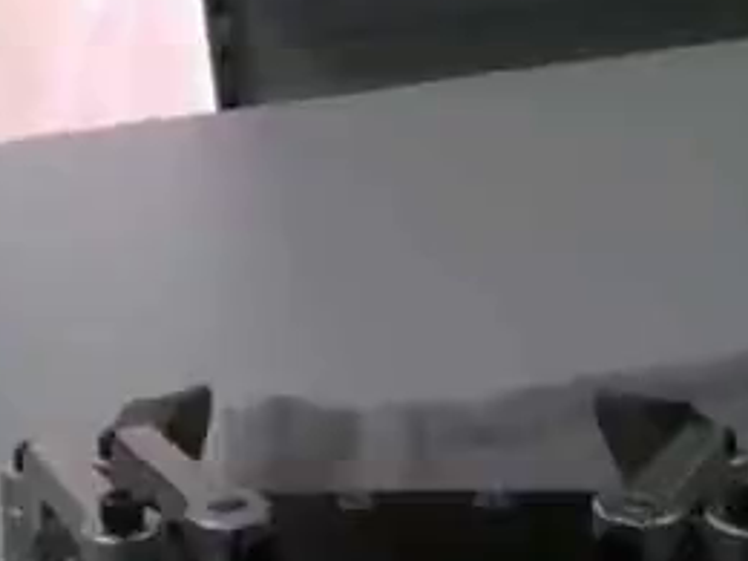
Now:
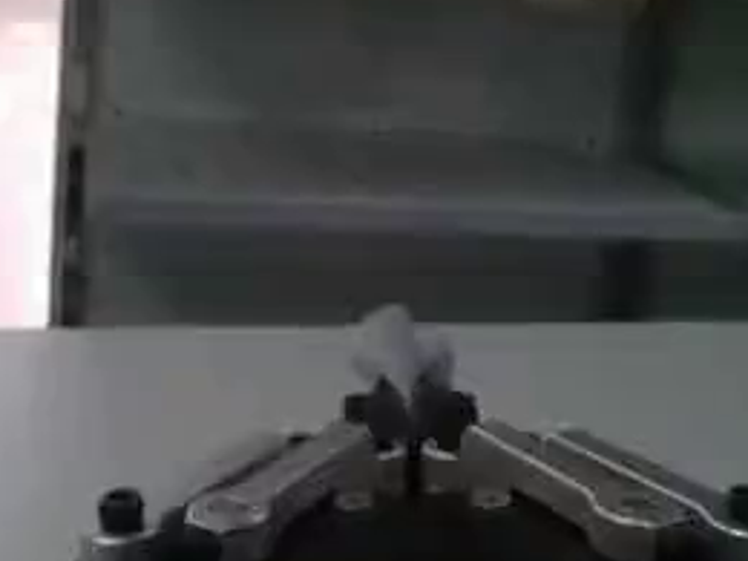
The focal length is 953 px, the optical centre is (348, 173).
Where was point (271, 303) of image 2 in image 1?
[441, 53]
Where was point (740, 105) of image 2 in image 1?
out of view
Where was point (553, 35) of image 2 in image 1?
out of view
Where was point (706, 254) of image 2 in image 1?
out of view
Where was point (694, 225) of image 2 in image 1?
out of view
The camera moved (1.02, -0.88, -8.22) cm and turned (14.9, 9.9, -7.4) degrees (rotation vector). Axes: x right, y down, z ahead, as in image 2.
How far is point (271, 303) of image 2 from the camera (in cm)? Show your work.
Match in image 1: (441, 53)
Lens distortion: small
With the camera's turn undone = (441, 53) rotated by (-14.9, -9.9, 7.4) degrees = (274, 304)
Parallax in x = 274 - 271 = 3 px, too small to triangulate
Depth ~ 148.4 cm
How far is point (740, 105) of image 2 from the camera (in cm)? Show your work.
Match in image 1: out of view, so can't triangulate
Depth ~ 136.9 cm
